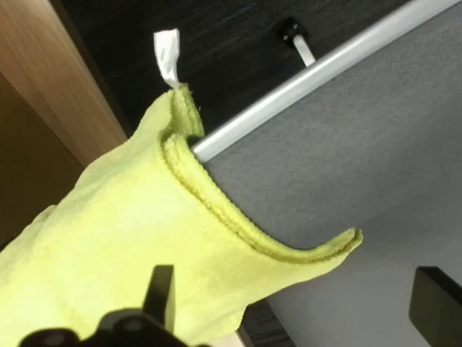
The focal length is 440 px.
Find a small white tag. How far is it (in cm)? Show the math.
Position in the image: (164, 38)
Edges: (166, 30), (166, 83)
Span in pixels = 83 - 30 = 53 px
Physical span ≈ 3.1 cm
Depth = focal length · physical span / span in pixels = 440 · 3.1 / 53 = 25.7 cm
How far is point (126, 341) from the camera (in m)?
0.108
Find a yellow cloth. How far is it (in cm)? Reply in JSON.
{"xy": [146, 214], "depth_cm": 18.3}
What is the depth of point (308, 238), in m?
0.197
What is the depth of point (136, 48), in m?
1.220
